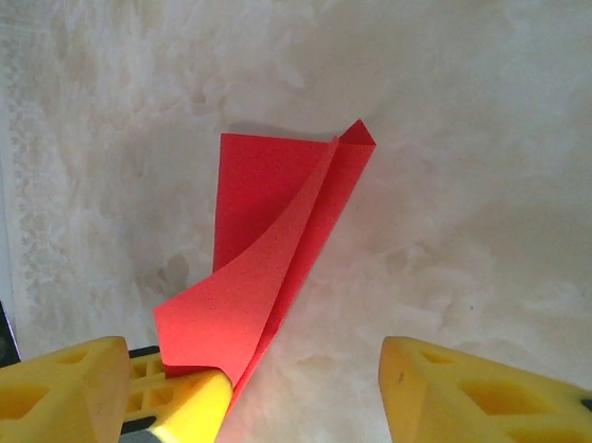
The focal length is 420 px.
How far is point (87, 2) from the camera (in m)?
0.342
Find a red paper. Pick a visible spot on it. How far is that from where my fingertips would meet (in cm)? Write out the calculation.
Where the fingertips would meet: pixel (255, 358), depth ≈ 9.3 cm
Red paper: pixel (284, 190), depth ≈ 17.7 cm
Forward = object depth - fingertip depth = 17.7 - 9.3 = 8.4 cm
Right of the fingertips ≈ 1.3 cm
Down from the fingertips ≈ -4.0 cm
Straight-line distance = sqrt(forward^2 + right^2 + down^2) = sqrt(8.4^2 + 1.3^2 + (-4.0)^2) = 9.4 cm
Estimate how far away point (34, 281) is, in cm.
53.8
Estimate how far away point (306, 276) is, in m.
0.171
